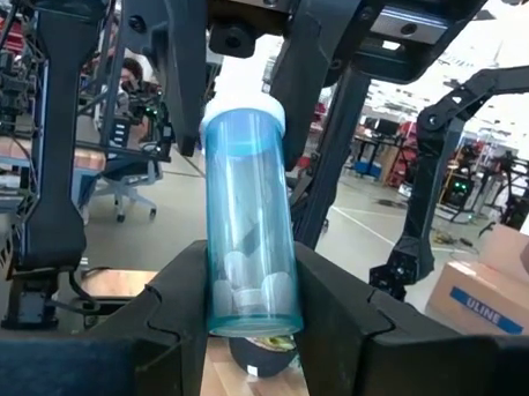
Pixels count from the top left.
How long is the blue-teal bottle at (245, 224), measured along its longest visible side, in meters? Return JSON. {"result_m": 0.069}
distance from camera to the blue-teal bottle at (245, 224), in meters? Return JSON. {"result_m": 0.095}
Would the blue-teal bottle at (245, 224) go between two walls 0.011 m apart? Return JSON. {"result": false}
